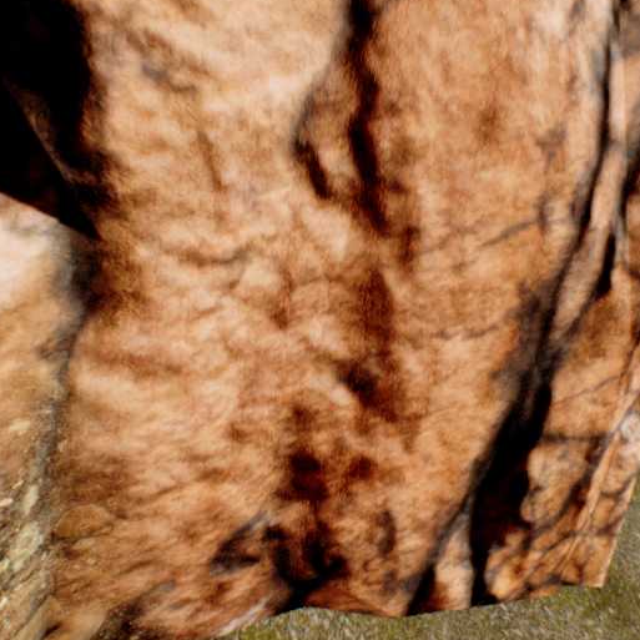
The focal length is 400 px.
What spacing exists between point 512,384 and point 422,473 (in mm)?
1272

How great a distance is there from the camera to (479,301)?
3598mm

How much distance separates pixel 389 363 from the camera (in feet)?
11.5

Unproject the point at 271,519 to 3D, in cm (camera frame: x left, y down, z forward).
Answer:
(44, 177, 370)

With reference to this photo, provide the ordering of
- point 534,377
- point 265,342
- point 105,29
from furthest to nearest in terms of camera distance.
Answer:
point 534,377, point 265,342, point 105,29

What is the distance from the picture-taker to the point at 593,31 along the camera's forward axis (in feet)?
10.7

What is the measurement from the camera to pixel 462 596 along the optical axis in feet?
17.1

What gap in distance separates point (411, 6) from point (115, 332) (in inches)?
110

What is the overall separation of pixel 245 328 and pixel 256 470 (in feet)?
4.31

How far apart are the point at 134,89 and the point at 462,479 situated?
4509 millimetres

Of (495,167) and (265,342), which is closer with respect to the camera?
(265,342)

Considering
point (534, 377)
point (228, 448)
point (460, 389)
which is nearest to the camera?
point (228, 448)

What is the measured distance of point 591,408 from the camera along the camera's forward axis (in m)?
4.78

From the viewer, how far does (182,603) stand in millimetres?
3642

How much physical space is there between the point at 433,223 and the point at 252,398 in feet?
6.41

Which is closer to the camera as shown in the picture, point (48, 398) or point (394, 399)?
point (48, 398)

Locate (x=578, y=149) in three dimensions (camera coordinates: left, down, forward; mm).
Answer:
(-2259, -1506, 3457)

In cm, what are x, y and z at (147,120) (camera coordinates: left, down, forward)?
(90, -104, 198)

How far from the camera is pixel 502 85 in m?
2.90

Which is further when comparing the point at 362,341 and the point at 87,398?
the point at 362,341

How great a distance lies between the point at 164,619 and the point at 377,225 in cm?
381

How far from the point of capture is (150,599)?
11.3 feet

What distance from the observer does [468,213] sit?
322cm
